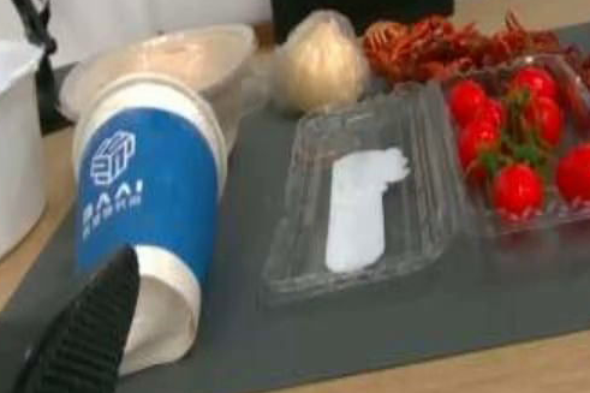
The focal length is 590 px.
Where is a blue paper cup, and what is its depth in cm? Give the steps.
Location: (149, 152)
Edges: (77, 225), (216, 220)
Size in pixels = sqrt((216 - 77)^2 + (225 - 220)^2) = 139 px
Real size ≈ 7.1 cm
Distance = focal length * real size / size in pixels = 590 * 7.1 / 139 = 30.1 cm
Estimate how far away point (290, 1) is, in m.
0.708
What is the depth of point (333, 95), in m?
0.509
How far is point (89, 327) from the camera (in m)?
0.099
